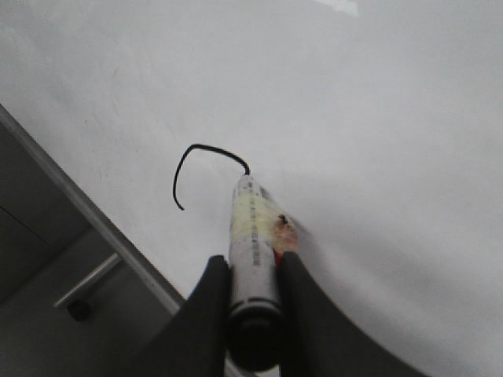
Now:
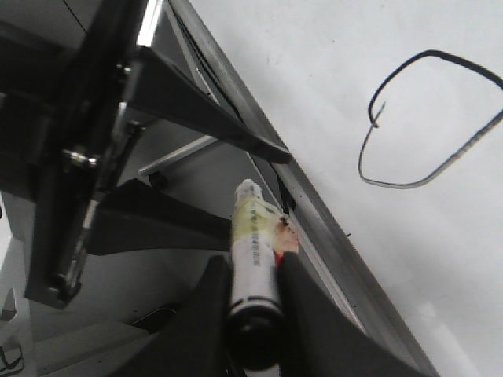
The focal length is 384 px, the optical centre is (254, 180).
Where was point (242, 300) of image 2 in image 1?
moved
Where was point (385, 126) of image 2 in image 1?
[187, 207]
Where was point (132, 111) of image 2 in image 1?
moved
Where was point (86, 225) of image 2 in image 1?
out of view
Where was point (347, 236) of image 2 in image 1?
hidden
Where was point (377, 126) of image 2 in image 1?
[183, 208]
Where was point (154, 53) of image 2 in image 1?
moved
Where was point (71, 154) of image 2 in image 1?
out of view
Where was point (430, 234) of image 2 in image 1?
hidden
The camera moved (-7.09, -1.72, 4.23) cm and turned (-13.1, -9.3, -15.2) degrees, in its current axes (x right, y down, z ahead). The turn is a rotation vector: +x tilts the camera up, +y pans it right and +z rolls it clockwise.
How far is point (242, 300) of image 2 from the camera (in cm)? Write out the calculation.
Match in image 1: it moved, so can't triangulate
Depth by eye ≈ 9.2 cm
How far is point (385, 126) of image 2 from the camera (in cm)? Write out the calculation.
Match in image 1: (187, 207)
Lens distortion: small
Corrected for the turn = (187, 207) rotated by (13.1, 9.3, 15.2) degrees = (256, 109)
Disparity in x = 256 - 385 = -129 px
Pixels from centre = 256 - 254 = 2 px
Depth = (focal length · move right - pixels from centre · move ahead) / disparity = (384 · (-7.09) - 2 · 4.23) / (-129) = (-2722.56 - 8.46) / (-129) = -2731.02 / (-129) = 21.2 cm
